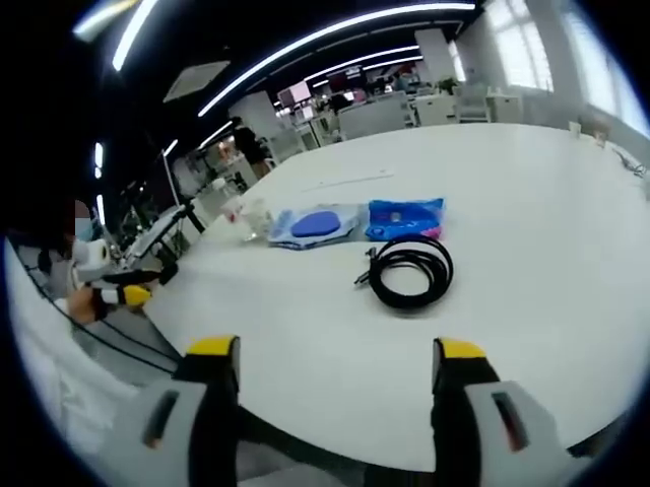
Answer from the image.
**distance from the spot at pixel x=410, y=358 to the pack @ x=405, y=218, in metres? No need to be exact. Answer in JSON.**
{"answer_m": 0.23}

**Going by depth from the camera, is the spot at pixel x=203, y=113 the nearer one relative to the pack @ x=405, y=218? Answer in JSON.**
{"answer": false}

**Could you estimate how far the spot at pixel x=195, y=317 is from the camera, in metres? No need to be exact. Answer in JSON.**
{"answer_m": 0.36}

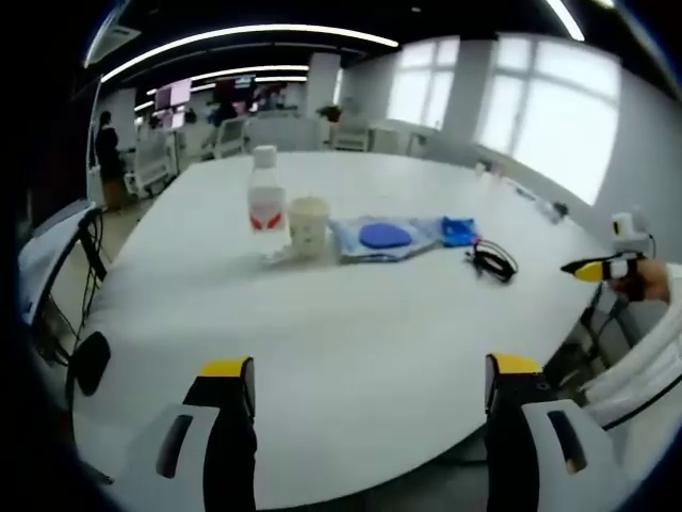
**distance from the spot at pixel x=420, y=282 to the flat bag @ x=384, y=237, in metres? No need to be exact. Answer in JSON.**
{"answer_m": 0.12}

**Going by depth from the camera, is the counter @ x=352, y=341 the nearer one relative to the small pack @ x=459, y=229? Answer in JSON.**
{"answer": true}

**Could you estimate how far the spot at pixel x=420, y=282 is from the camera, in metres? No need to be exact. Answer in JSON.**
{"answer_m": 0.36}

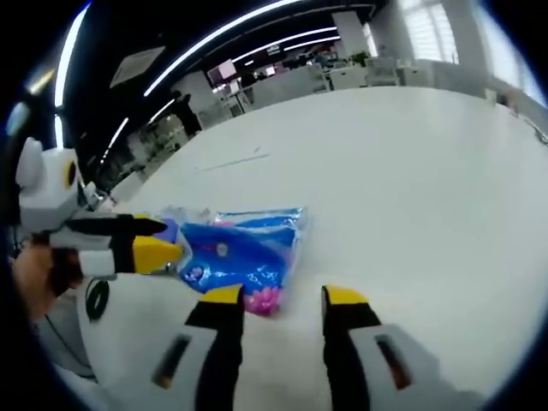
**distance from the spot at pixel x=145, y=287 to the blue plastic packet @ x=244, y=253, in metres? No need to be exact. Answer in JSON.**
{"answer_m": 0.19}

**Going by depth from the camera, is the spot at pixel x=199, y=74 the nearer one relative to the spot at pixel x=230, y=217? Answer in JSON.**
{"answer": false}

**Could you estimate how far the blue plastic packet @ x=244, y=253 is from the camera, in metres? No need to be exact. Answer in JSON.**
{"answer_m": 0.16}

